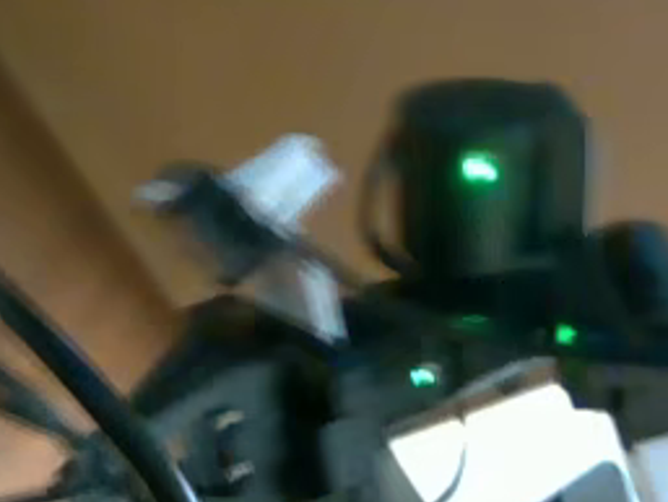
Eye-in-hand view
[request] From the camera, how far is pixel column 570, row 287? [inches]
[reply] ~13.4 in
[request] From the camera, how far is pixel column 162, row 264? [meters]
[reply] ~1.037 m
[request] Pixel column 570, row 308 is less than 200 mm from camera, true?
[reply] No
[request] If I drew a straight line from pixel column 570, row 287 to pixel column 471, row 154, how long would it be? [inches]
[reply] ~2.9 in
